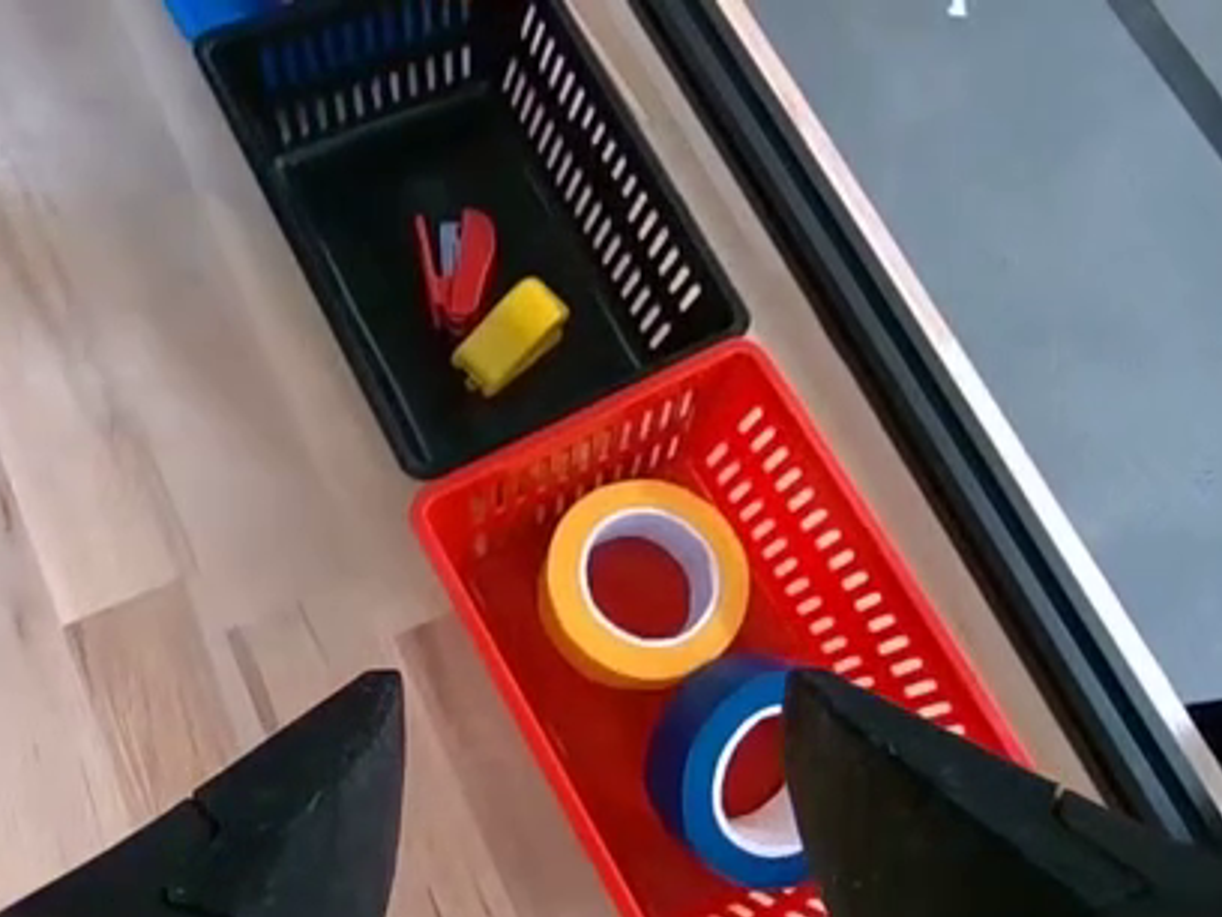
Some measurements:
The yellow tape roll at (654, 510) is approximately 2.5 inches in width.
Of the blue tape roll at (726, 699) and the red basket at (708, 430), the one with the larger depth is the red basket.
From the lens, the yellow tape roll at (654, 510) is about 11.6 inches away.
